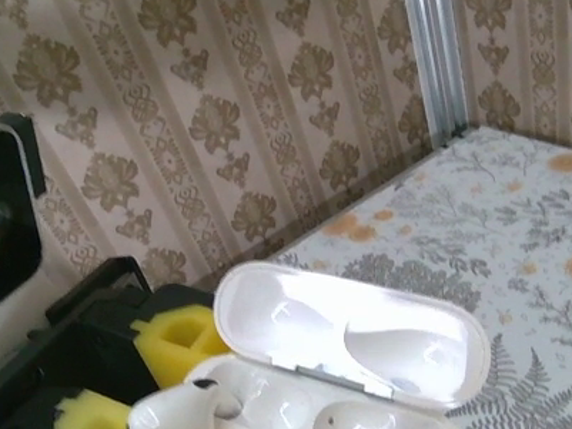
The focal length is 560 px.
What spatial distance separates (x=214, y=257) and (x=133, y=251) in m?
0.109

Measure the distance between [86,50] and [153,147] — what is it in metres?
0.126

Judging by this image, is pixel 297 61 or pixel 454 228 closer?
pixel 454 228

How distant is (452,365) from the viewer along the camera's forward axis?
0.107 metres

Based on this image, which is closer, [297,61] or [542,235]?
[542,235]

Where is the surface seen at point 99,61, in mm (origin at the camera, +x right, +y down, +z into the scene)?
(-197, -160, 590)

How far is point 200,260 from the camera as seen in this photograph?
725 mm

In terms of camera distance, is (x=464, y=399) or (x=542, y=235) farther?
(x=542, y=235)

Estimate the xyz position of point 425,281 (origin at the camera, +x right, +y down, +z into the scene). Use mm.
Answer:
(141, 68, 567)

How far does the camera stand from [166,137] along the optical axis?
651mm

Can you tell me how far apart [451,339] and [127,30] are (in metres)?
0.568

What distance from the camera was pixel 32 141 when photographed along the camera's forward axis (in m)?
0.141

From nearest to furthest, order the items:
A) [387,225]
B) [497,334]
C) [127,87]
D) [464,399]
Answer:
1. [464,399]
2. [497,334]
3. [127,87]
4. [387,225]

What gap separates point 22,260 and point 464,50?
74.7 centimetres

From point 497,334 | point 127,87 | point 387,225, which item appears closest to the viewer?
point 497,334

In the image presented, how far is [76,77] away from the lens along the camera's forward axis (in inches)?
22.93

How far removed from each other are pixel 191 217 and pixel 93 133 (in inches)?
6.30

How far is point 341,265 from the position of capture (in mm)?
628

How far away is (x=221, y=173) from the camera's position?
702mm

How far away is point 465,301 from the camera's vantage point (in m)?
0.528

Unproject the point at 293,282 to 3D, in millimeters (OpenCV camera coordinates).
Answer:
(1, 15, 124)

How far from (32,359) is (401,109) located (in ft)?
2.410

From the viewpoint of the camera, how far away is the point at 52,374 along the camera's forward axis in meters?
0.139
